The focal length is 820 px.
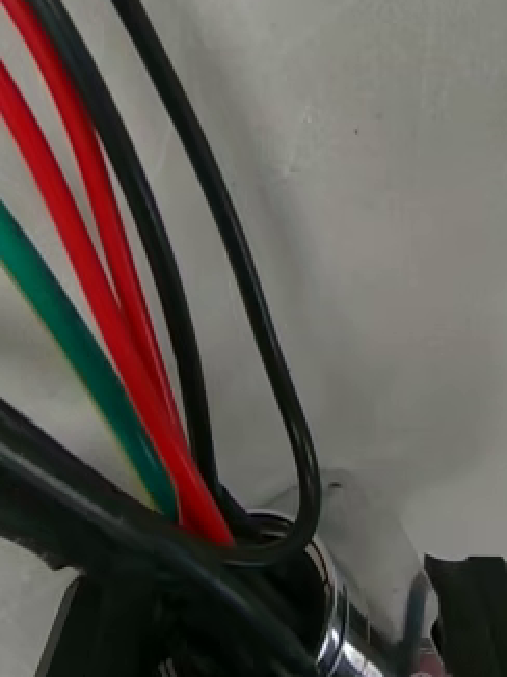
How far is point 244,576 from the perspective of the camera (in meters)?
0.10

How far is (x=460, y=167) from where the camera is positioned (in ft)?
0.30

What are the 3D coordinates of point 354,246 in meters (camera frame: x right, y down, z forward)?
(0.012, -0.011, 0.095)

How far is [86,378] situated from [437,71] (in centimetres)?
5.1

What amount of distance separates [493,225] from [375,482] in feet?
0.12

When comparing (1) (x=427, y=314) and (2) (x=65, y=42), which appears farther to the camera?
(1) (x=427, y=314)

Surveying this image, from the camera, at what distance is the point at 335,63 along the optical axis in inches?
3.32

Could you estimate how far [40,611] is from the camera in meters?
0.11

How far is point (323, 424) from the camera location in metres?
0.11

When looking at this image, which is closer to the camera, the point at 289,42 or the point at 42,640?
the point at 289,42

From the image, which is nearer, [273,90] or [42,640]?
[273,90]

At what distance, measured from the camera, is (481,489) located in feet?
0.38

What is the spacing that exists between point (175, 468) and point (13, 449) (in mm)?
18

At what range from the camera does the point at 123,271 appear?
0.282 ft

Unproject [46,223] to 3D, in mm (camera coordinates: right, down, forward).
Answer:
(-22, -13, 89)

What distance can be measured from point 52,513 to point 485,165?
6.2 centimetres

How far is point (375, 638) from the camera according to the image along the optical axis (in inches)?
3.89

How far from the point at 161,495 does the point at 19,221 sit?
0.03m

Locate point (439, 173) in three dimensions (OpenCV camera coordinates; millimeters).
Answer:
(22, -19, 93)

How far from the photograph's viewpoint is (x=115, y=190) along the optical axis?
0.285 feet

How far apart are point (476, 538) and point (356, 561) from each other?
0.082 feet
